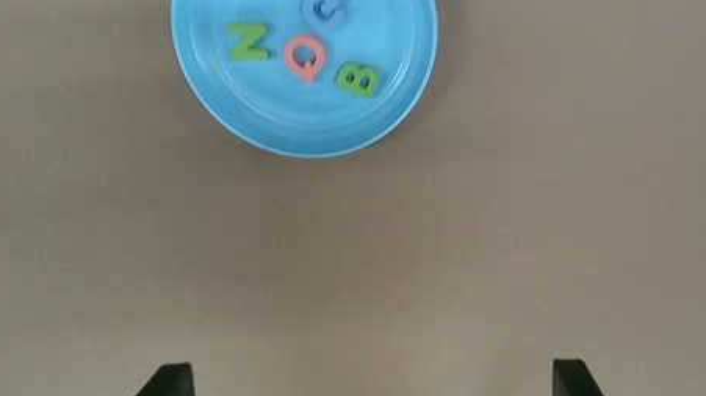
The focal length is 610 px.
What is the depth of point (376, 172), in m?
0.515
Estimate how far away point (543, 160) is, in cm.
50.8
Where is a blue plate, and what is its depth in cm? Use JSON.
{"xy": [304, 11], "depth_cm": 46.0}
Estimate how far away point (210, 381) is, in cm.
60.1
